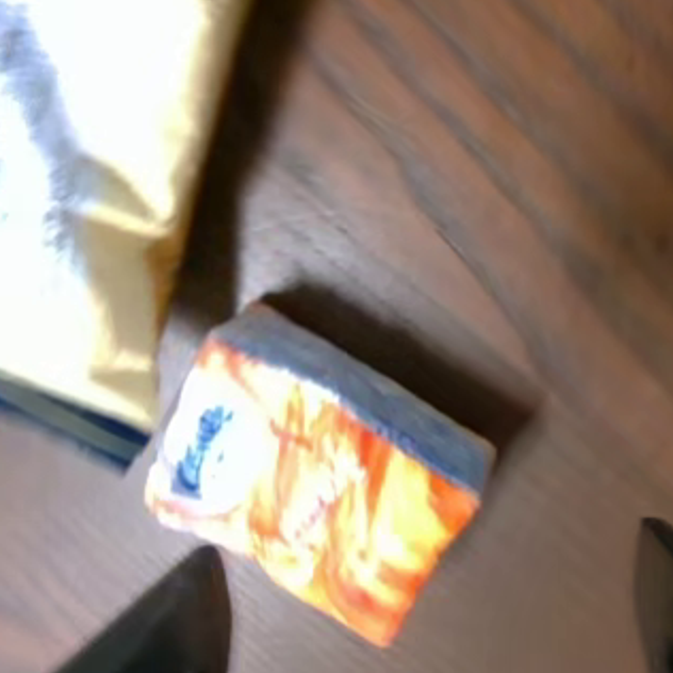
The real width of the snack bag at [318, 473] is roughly 68 mm.
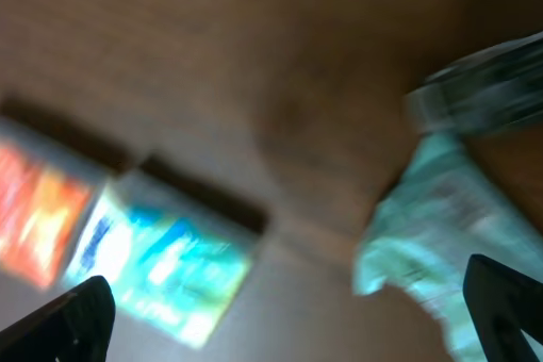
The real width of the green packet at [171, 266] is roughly 70 mm.
